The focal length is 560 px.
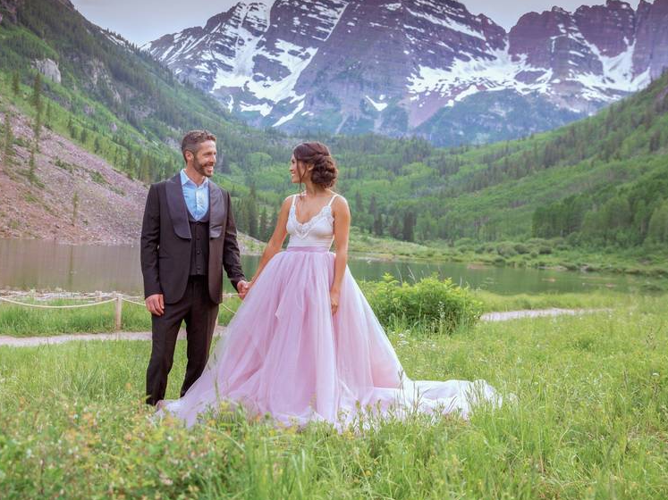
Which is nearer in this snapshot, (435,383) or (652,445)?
(652,445)

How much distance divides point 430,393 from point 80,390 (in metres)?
3.26

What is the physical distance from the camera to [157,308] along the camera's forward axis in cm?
509

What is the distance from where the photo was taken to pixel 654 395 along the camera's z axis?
16.3 feet

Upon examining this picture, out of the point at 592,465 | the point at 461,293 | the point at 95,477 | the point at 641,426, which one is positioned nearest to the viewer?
the point at 95,477

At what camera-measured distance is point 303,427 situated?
434 centimetres

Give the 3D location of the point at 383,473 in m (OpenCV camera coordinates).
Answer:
(0.28, 1.27, 3.18)

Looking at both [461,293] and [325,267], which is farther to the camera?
[461,293]

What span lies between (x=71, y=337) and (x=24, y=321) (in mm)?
2072

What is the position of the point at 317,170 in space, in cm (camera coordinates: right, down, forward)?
(-16, -75, 524)

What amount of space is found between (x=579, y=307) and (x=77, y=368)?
21832 mm

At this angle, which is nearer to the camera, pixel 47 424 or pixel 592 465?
pixel 47 424

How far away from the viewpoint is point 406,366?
6910 mm

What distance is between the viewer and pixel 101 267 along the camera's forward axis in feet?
154

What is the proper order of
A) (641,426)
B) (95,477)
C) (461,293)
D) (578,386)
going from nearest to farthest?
(95,477) < (641,426) < (578,386) < (461,293)

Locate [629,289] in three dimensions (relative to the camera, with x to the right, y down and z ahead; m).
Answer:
(23.34, 3.16, 45.46)

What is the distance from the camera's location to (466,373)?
21.3 feet

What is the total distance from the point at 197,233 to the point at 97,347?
419 cm

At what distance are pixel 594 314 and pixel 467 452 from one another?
12.6 metres

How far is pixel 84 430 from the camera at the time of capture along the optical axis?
2.49 meters

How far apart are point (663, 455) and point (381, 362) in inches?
93.7

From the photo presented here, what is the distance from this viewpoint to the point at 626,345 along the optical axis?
27.3ft

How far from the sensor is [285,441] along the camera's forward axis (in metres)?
3.28
